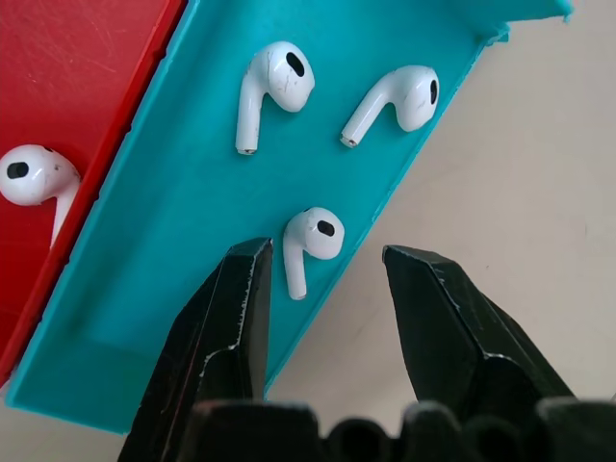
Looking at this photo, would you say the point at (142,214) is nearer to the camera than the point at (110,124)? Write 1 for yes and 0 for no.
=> 0
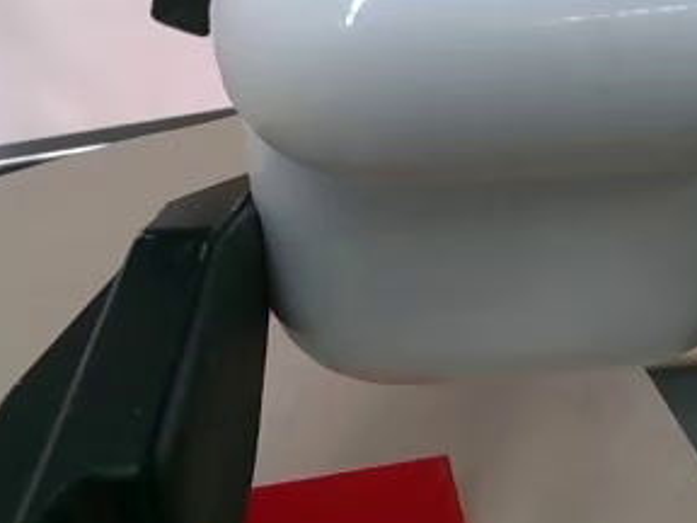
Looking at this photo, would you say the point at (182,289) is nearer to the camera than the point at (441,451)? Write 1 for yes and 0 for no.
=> 1
